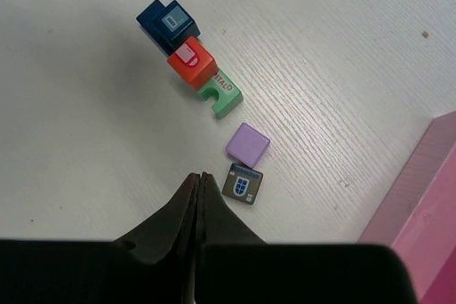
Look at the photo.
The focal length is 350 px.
Which direction, left or right as seen in the image, should the purple block at <248, 143> be nudged to get it farther from the blue block at <169, 25>?
right
Looking at a transparency of this image from its reverse side, is the pink tray at <438, 216> to the left or right?
left
Which sits closer to the frame's left border: the purple block at <248, 143> or the blue block at <169, 25>?
the blue block
